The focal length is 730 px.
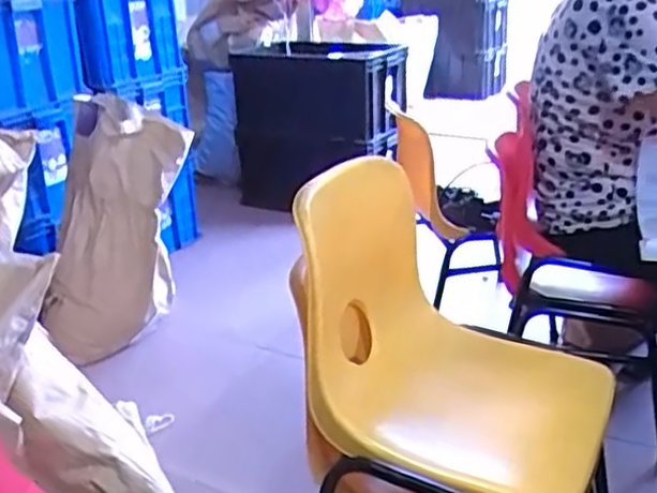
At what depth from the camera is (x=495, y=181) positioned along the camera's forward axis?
5.479 feet

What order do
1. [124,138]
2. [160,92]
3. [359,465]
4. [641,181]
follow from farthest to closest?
[160,92], [124,138], [641,181], [359,465]

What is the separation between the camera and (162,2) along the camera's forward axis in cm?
200.4

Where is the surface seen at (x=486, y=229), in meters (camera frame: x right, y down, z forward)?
(0.343, -0.036, 1.590)

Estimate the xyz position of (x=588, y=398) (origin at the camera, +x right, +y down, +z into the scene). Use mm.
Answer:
(324, 189, 909)

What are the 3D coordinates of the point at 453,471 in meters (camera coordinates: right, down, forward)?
(0.142, 0.254, 0.825)

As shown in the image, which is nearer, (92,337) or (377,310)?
(377,310)

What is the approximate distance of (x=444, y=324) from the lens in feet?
3.467

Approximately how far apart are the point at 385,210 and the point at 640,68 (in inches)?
17.25

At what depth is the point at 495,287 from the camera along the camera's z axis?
1.971m

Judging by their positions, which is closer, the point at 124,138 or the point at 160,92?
the point at 124,138

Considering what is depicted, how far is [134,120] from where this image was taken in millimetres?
1731

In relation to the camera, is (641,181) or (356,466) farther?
(641,181)

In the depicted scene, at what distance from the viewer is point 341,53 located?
8.208 ft

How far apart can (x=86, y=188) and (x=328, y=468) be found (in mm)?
1198

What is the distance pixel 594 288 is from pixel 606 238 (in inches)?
7.50

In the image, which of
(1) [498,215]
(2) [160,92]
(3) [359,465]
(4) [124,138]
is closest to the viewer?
(3) [359,465]

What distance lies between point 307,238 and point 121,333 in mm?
1141

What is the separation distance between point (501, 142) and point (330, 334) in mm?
718

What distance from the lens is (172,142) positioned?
1790mm

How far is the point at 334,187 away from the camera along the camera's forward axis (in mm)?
978

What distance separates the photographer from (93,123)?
1804mm

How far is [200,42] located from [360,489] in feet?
7.455
